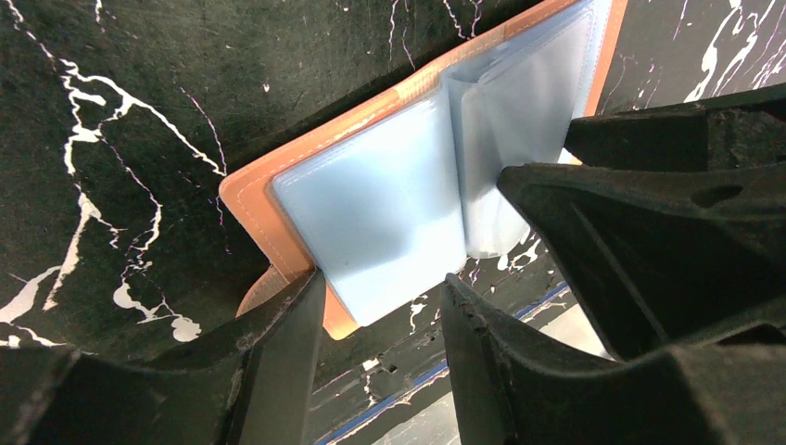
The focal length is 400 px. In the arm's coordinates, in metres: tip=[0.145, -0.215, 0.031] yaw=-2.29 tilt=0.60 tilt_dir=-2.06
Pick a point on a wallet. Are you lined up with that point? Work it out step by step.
Wallet: pixel (372, 203)
Spot straight below the gripper: (368, 261)
Offset right in the picture ~ 0.003 m
Offset up in the picture ~ 0.027 m
Picture right, in the arm's axes = (cos(yaw), sin(yaw)) = (cos(-2.29), sin(-2.29)) = (-0.659, -0.752)
Picture up, in the arm's axes = (-sin(yaw), cos(yaw)) = (0.752, -0.659)
Move = offset right * picture right + offset up * picture up = 0.003 * (-0.659, -0.752) + 0.027 * (0.752, -0.659) = (0.018, -0.020) m
Target = tip + move = (0.145, -0.215) + (0.018, -0.020) = (0.163, -0.235) m
Distance to move = sqrt(0.018**2 + (-0.020)**2) = 0.027 m
Lined up (within 0.02 m)? 0.027 >= 0.02, so no
